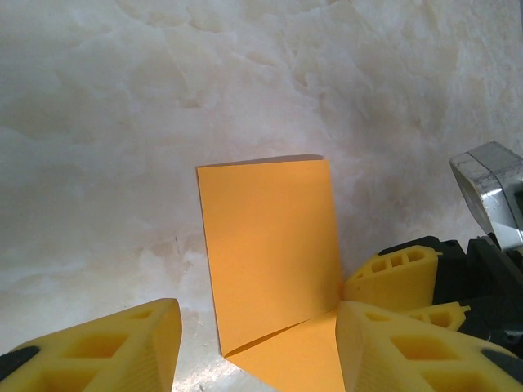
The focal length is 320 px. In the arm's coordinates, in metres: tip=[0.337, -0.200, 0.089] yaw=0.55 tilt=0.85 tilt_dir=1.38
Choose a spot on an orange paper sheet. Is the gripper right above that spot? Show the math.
Orange paper sheet: pixel (270, 222)
Spot straight below the gripper: (161, 286)
Gap right in the picture ≈ 0.065 m
Gap up in the picture ≈ 0.033 m
Picture right, in the arm's axes = (cos(yaw), sin(yaw)) = (cos(0.55), sin(0.55)) = (0.853, 0.523)
Picture up, in the arm's axes = (-sin(yaw), cos(yaw)) = (-0.523, 0.853)
Move = gap right × picture right + gap up × picture up = 0.065 × (0.853, 0.523) + 0.033 × (-0.523, 0.853) = (0.038, 0.062) m
Target = tip + move = (0.337, -0.200) + (0.038, 0.062) = (0.375, -0.138) m
Length of the move = √(0.038² + 0.062²) = 0.073 m
Lined up (within 0.02 m)? 0.073 ≥ 0.02, so no
